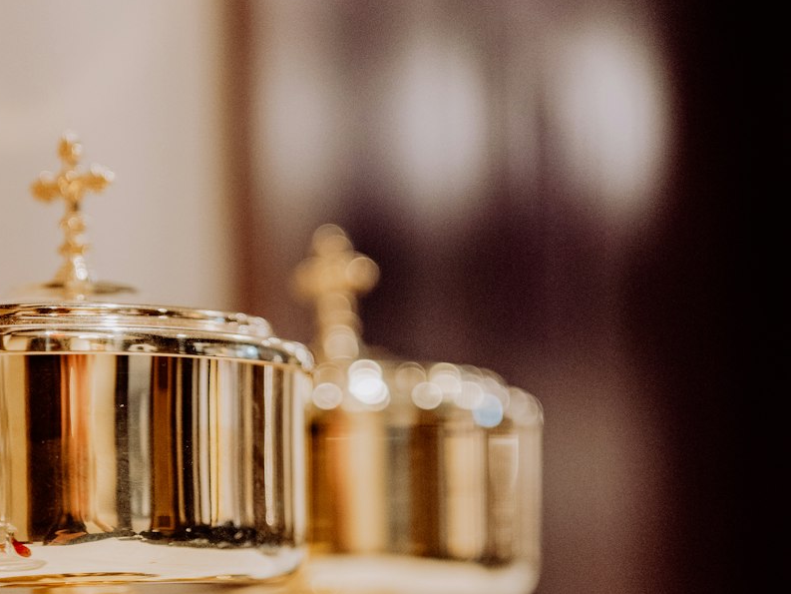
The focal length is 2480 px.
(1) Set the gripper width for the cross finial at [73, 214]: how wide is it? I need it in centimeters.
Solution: Something like 1.6 cm.
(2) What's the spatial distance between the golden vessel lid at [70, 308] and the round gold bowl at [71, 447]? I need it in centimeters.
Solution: 3.1 cm or so.
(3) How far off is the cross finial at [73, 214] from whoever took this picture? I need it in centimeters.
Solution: Depth: 60.3 cm.
